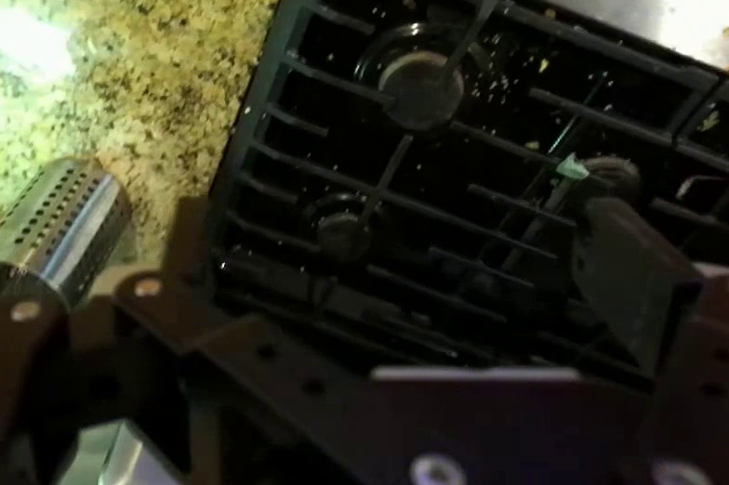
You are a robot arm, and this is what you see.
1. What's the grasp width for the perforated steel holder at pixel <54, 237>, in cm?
11.2 centimetres
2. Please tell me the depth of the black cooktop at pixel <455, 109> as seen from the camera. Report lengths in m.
0.674 metres
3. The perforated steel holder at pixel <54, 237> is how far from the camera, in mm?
678 millimetres
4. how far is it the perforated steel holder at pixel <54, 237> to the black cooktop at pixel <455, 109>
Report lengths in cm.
41.7 centimetres
